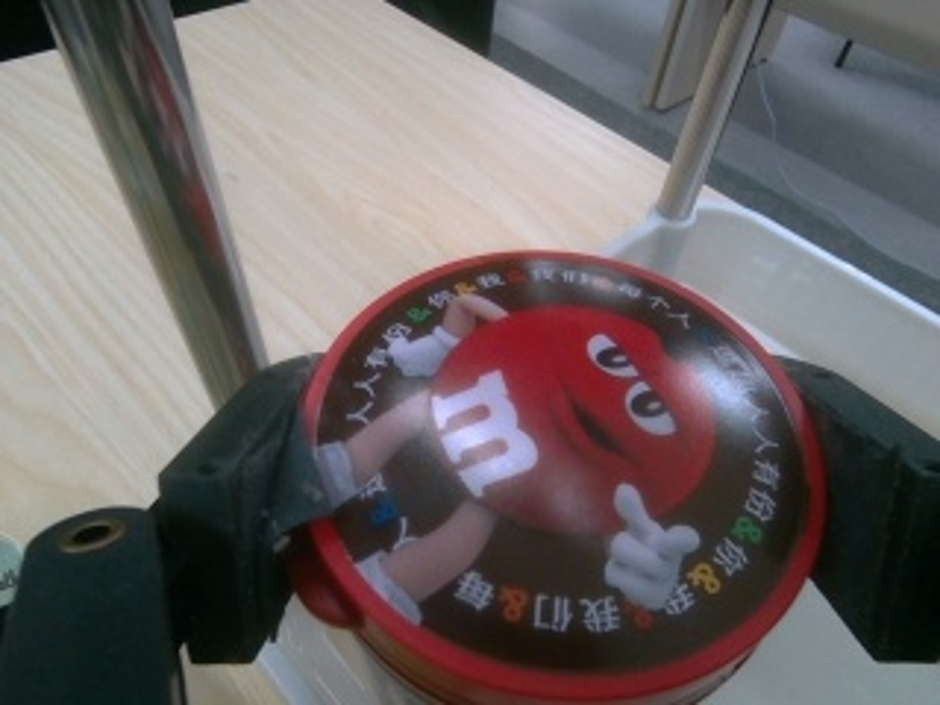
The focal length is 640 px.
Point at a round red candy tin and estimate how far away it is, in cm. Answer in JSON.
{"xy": [556, 556], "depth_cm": 6.9}
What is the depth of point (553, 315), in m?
0.09
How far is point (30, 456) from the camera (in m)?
0.23
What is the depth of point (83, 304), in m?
0.28
